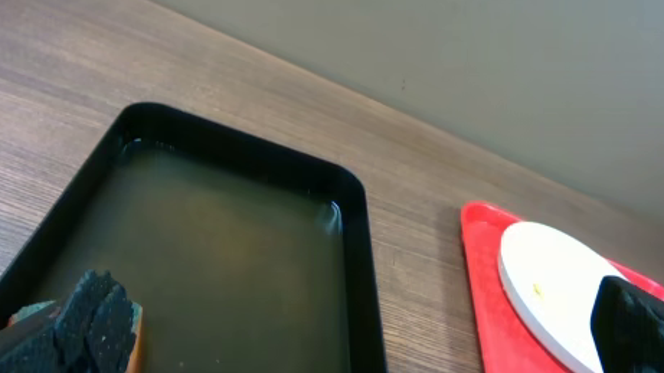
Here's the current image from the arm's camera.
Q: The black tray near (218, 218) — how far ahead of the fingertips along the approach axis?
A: 19.5 cm.
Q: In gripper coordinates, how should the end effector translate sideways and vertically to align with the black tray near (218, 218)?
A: 9.9 cm to the left / 12.0 cm down.
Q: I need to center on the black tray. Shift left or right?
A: Left.
